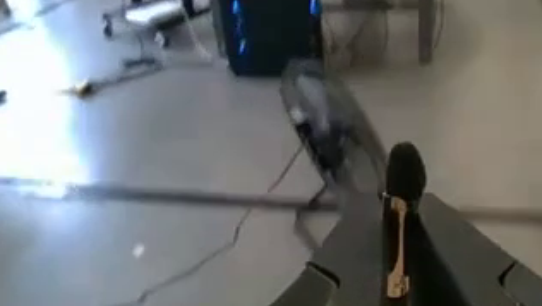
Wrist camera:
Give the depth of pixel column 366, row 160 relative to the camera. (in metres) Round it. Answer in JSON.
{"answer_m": 1.49}
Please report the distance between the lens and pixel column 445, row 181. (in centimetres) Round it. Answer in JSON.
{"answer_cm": 200}
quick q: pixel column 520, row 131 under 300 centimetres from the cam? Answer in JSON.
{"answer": true}
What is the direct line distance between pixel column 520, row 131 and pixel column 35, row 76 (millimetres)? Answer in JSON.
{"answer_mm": 2610}
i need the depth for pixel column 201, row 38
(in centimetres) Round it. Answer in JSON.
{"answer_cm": 349}
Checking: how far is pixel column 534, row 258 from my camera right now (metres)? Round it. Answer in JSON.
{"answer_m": 1.62}
